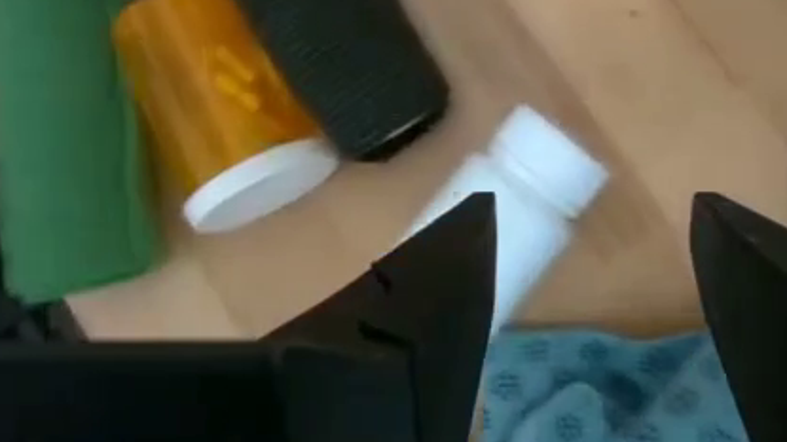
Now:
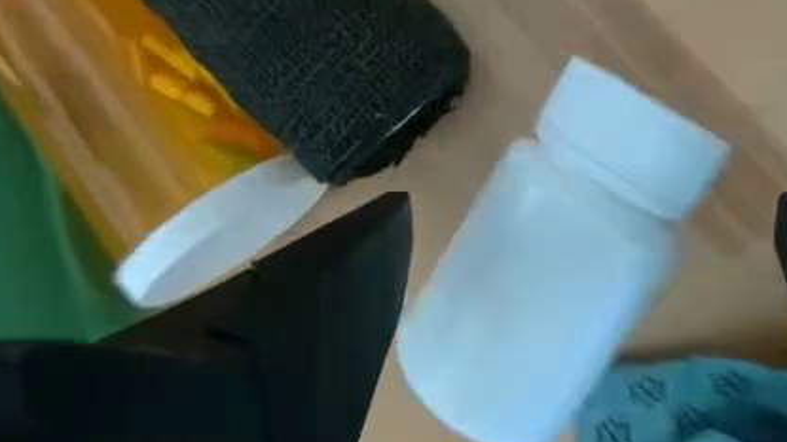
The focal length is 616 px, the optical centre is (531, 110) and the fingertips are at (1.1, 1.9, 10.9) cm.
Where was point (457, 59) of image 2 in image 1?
[442, 94]
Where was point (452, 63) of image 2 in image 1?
[438, 95]
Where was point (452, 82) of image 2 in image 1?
[437, 108]
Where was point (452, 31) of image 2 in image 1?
[440, 75]
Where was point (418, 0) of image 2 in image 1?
[422, 52]
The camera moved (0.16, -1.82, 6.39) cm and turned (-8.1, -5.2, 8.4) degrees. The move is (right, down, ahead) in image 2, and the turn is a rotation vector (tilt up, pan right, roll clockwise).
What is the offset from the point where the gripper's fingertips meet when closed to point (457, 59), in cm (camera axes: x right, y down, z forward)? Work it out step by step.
Match in image 1: (442, 94)
Lens distortion: small
Corrected for the turn = (442, 94) rotated by (8.1, 5.2, -8.4) degrees = (490, 16)
Disparity in y = 16 - 59 = -43 px
Pixels from centre = 16 - 110 = -94 px
Depth = (focal length × move down - pixels from centre × move ahead) / disparity = (616 × (-1.82) - (-94) × 6.39) / (-43) = (-1121.12 - (-600.66)) / (-43) = -520.46 / (-43) = 12.1 cm
Right of the camera = (x - centre x) × depth / focal length = (457 - 531) × 12.1 / 616 = -1.5 cm
Down from the camera = (y - centre y) × depth / focal length = (59 - 110) × 12.1 / 616 = -1.0 cm
Offset = (right, down, depth) - fingertips = (-1.5, -1.0, 12.1) - (1.1, 1.9, 10.9) = (-2.6, -2.9, 1.2) cm
Between the fingers? no
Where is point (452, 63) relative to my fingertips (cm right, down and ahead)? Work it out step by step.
Match in image 1: (438, 95)
Lens distortion: small
Corrected for the turn = (438, 95) rotated by (8.1, 5.2, -8.4) degrees = (486, 18)
Disparity in y = 18 - 63 = -45 px
Pixels from centre = 18 - 110 = -92 px
Depth = (focal length × move down - pixels from centre × move ahead) / disparity = (616 × (-1.82) - (-92) × 6.39) / (-45) = (-1121.12 - (-587.88)) / (-45) = -533.24 / (-45) = 11.8 cm
Right of the camera = (x - centre x) × depth / focal length = (452 - 531) × 11.8 / 616 = -1.5 cm
Down from the camera = (y - centre y) × depth / focal length = (63 - 110) × 11.8 / 616 = -0.9 cm
Offset = (right, down, depth) - fingertips = (-1.5, -0.9, 11.8) - (1.1, 1.9, 10.9) = (-2.6, -2.8, 0.9) cm
Between the fingers? no
